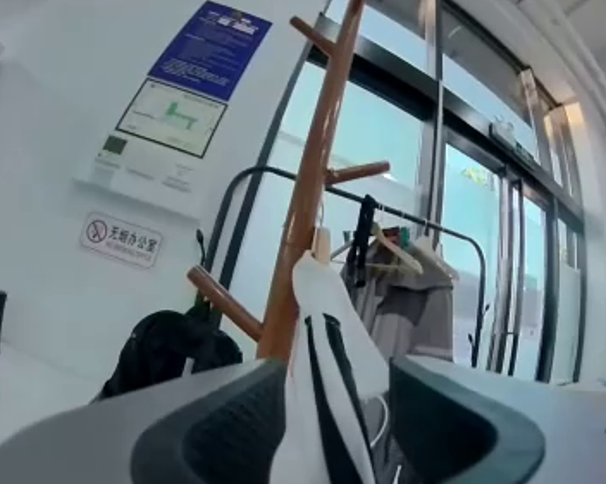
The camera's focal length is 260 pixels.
**Question:** Tell me which of pixel x=408, y=71 and pixel x=496, y=212 is more distant from the lens.
**Answer:** pixel x=496, y=212

**Question:** Find out if pixel x=570, y=295 is farther than 1 meter from the camera
**Answer:** yes

**Question:** Check whether the distance from the camera to pixel x=527, y=83 exceeds 2 meters.
**Answer:** yes

**Question:** Q: distance between pixel x=527, y=83 and pixel x=520, y=223? A rough figure will do.
**Answer:** 2.6 meters

